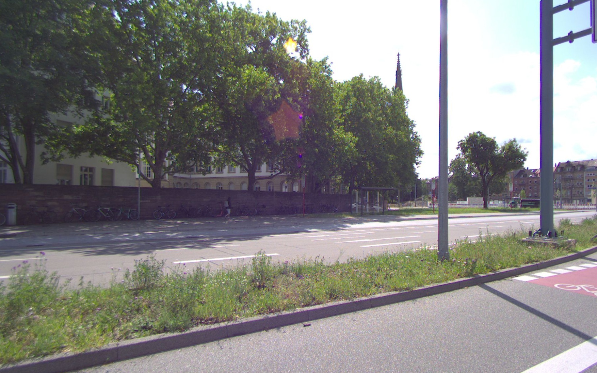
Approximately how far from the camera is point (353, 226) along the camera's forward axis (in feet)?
68.7

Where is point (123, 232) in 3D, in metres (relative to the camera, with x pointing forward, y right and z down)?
(16.43, -8.60, 2.20)

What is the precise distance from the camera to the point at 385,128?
41.1 meters

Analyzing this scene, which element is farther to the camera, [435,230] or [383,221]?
[383,221]

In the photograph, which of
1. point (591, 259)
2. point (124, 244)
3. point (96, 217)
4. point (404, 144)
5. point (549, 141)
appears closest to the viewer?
point (591, 259)

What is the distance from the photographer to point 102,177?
3177 cm

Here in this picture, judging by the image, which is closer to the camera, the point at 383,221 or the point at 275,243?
the point at 275,243

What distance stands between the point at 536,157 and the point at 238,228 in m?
14.2

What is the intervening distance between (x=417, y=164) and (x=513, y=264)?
56.0 meters

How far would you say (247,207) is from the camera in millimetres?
30264

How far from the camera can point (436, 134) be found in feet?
24.0

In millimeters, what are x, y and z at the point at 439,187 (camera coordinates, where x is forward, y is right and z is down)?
(7239, 3054, 27)

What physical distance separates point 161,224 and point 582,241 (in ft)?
60.2

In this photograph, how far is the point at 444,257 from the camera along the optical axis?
22.9 ft

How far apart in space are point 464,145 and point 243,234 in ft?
144

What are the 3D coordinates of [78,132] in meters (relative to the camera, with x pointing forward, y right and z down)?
(24.04, -15.67, -3.70)

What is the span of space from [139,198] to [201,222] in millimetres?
6461

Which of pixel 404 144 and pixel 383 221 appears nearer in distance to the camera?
pixel 383 221

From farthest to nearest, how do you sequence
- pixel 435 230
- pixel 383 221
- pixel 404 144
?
pixel 404 144
pixel 383 221
pixel 435 230

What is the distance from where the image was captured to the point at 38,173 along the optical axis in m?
26.3

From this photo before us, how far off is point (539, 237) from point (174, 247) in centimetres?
1117

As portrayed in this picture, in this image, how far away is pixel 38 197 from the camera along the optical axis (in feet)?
64.4

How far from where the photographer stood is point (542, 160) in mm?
10098
